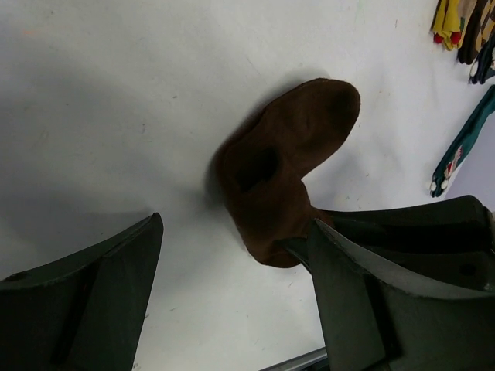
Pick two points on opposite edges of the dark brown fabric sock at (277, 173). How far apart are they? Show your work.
Actual size: about 11.5 cm
Edges: (256, 258), (299, 86)
Size in the image = sqrt((299 - 256)^2 + (258 - 86)^2) = 177 px
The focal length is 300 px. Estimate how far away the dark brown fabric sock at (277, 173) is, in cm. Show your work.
Depth = focal length * actual size / size in the image = 300 * 11.5 / 177 = 19.5 cm
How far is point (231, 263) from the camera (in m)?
0.221
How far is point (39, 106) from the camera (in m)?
0.105
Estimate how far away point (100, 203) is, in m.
0.135
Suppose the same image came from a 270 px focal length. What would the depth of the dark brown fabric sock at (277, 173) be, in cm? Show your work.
Depth = focal length * actual size / size in the image = 270 * 11.5 / 177 = 17.5 cm
